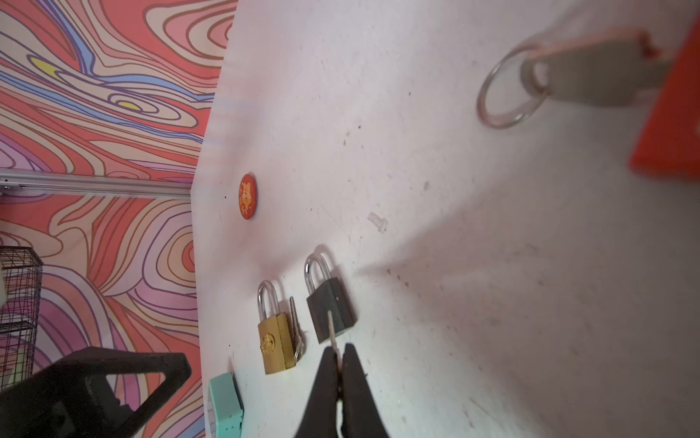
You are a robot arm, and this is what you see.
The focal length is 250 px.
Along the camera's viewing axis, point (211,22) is 0.383 m out.
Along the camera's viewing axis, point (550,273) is 0.073 m out.
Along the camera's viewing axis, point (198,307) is 0.586 m out.
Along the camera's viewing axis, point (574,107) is 0.069 m out.
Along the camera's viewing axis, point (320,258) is 0.159 m out.
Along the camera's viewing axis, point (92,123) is 0.495 m out.
